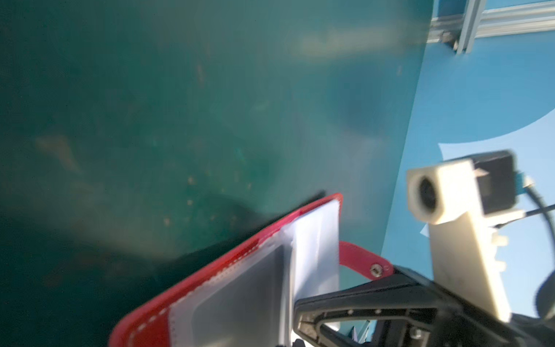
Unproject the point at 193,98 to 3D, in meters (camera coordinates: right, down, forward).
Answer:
(-0.022, -0.018, 0.070)

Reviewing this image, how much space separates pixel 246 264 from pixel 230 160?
4.1 cm

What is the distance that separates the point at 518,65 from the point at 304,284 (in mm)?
675

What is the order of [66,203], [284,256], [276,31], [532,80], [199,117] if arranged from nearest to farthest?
[66,203]
[199,117]
[276,31]
[284,256]
[532,80]

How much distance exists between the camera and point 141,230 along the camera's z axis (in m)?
0.061

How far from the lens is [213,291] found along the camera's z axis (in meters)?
0.083

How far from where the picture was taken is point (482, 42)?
548 mm

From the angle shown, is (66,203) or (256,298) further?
(256,298)

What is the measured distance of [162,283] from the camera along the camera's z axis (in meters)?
0.068

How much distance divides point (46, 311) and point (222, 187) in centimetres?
5.0

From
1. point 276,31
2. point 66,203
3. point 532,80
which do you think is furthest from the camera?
point 532,80

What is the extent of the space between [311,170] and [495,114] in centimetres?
60.3

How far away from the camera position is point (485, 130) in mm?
527

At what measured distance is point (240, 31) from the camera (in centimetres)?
8.1

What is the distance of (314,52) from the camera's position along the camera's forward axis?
123 millimetres

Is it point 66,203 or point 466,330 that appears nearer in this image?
point 66,203

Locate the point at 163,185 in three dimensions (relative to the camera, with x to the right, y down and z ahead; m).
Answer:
(-0.030, 0.003, 0.065)

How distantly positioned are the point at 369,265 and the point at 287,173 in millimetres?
105

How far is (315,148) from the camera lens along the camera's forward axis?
0.142 m

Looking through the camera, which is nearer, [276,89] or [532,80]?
[276,89]

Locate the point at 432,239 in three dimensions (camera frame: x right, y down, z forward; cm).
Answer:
(9.4, 3.8, 14.1)

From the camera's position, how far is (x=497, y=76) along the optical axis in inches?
20.86

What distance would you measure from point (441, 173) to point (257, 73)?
0.096 meters
